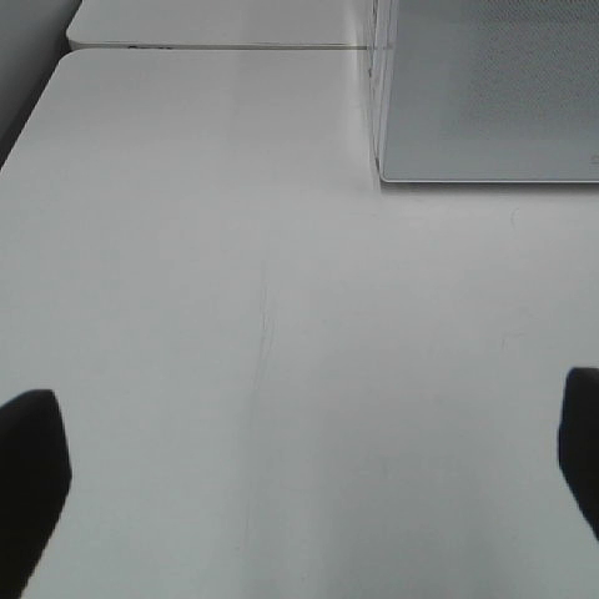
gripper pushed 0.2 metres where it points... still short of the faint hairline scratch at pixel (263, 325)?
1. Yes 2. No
1.
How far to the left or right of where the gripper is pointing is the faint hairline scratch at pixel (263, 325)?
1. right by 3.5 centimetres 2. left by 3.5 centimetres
2.
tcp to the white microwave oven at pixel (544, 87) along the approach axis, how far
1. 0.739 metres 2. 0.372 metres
2.
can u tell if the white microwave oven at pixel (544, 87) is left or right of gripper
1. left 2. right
2.
